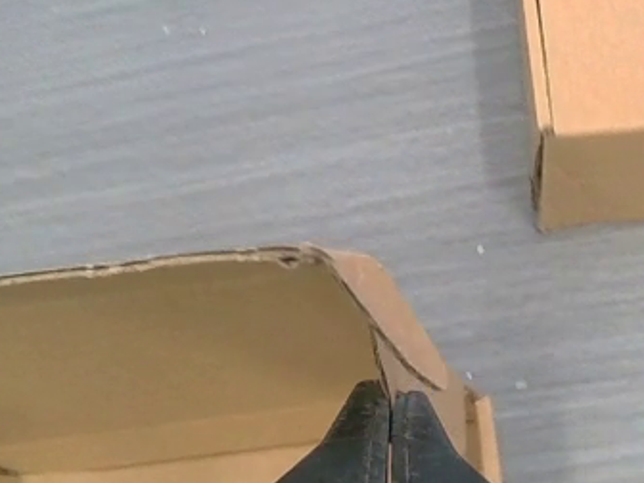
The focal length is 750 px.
Along the camera's viewing axis, the lid at [75, 326] is 0.162 m out.
The point at [627, 50] is at a depth of 0.282 m.
The distance from the point at [621, 395] to the lid at [75, 326] is 0.212 m.
Comparing the point at [276, 230] with the point at [643, 338], the nearer to the camera is the point at [643, 338].
Along the camera's viewing axis, the point at [621, 395] is 0.282 m out.
Seen from the camera, the point at [600, 77] lies at a depth of 0.280 m.
The point at [547, 133] appears at a camera distance of 0.275 m.
